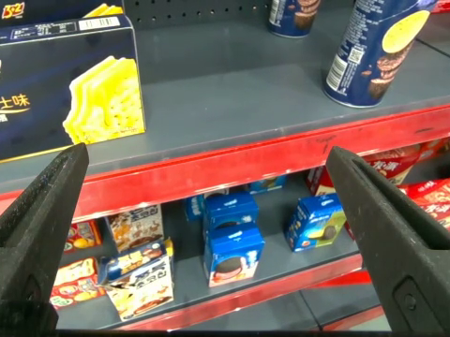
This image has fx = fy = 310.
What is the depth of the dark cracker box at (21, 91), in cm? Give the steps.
True span ≈ 10.6 cm
Opposite edges: (14, 27), (29, 155)
Apparent span = sqrt((29 - 14)^2 + (155 - 27)^2) = 129 px
Distance from the camera = focal length * true span / apparent span = 310 * 10.6 / 129 = 25.5 cm
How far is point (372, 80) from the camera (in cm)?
31.5
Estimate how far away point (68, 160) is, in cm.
11.1
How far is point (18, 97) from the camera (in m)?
0.24
